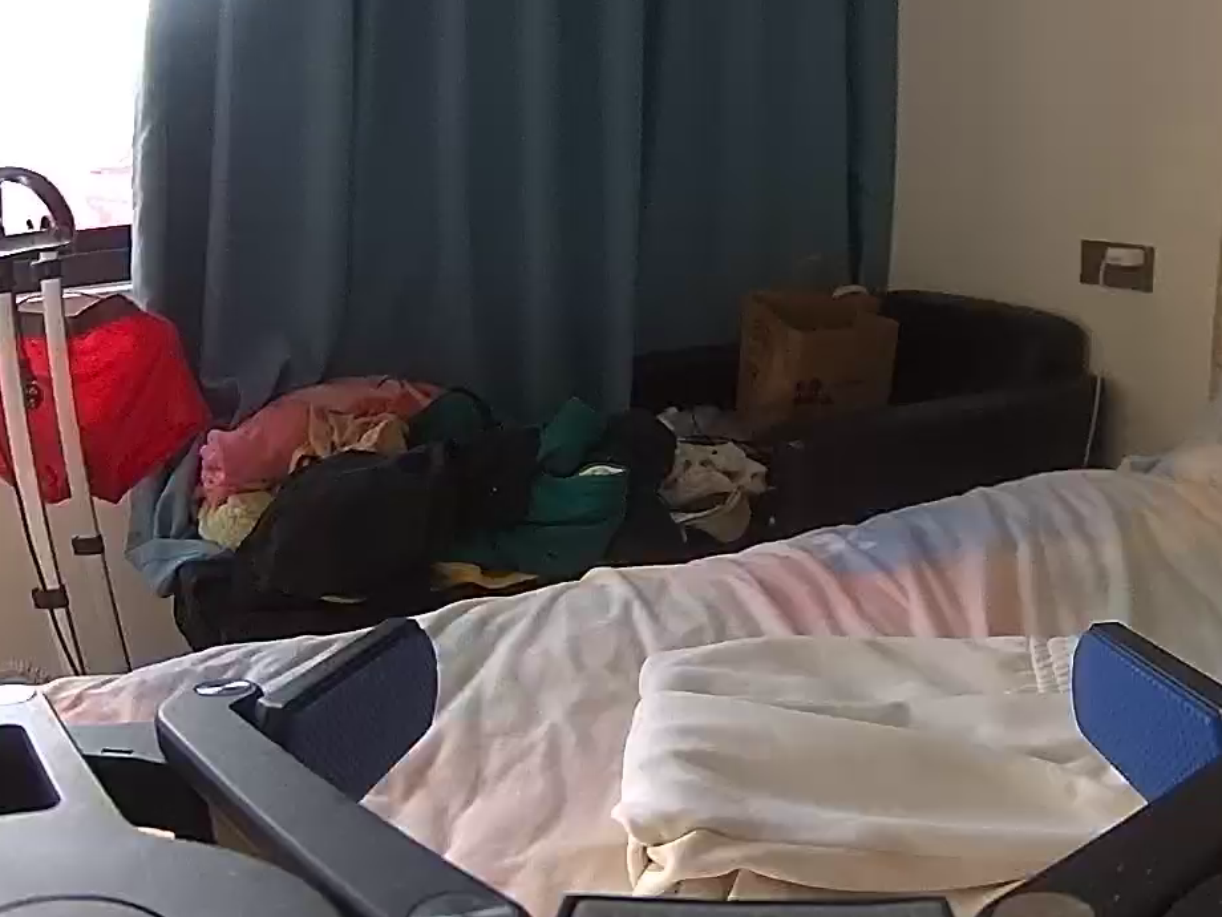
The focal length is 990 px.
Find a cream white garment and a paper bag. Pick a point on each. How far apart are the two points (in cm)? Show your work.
Cream white garment: at (842, 755), depth ≈ 64.5 cm
Paper bag: at (817, 356), depth ≈ 185.5 cm
Offset in the image plane ≈ 32.2 cm
Depth offset = 185.5 − 64.5 = 121.0 cm
Straight-line distance = √(offset in the image plane² + depth offset²) = √(32.2² + 121.0²) = 125.2 cm
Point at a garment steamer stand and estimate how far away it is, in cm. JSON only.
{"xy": [19, 396], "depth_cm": 98.5}
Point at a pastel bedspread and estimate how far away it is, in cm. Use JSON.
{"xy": [1015, 554], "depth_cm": 96.9}
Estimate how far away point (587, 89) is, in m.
1.826
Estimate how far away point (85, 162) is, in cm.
149.9
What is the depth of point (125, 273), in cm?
148.7
